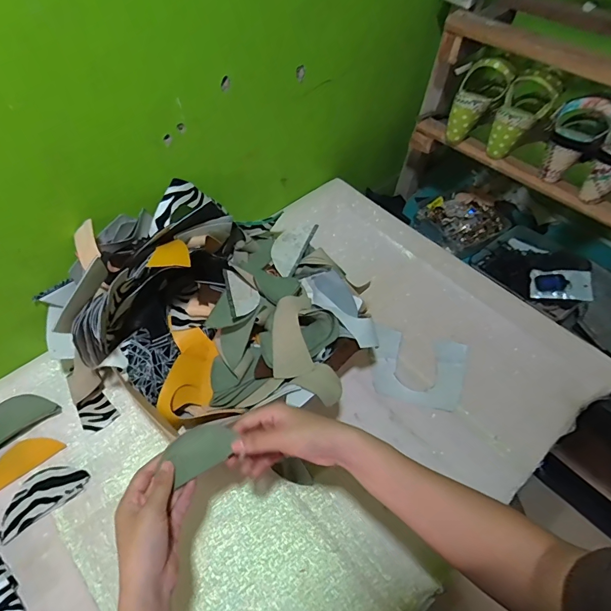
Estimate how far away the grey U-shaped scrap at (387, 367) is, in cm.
64.7
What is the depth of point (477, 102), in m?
0.726
